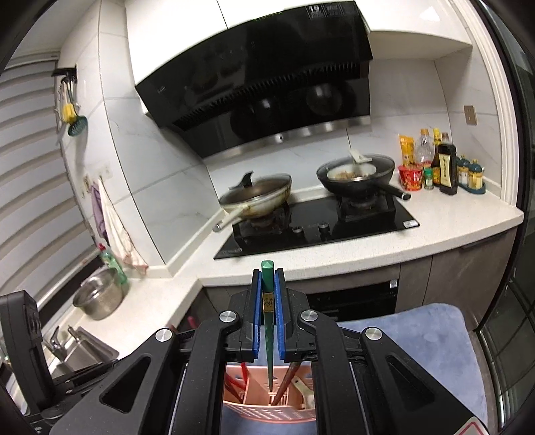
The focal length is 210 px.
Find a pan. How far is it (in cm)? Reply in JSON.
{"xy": [249, 200], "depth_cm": 75.0}
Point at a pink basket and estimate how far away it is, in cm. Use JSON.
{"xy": [257, 398], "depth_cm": 24.4}
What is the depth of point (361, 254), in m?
0.548
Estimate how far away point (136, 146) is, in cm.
64.4
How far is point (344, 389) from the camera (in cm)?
4.2
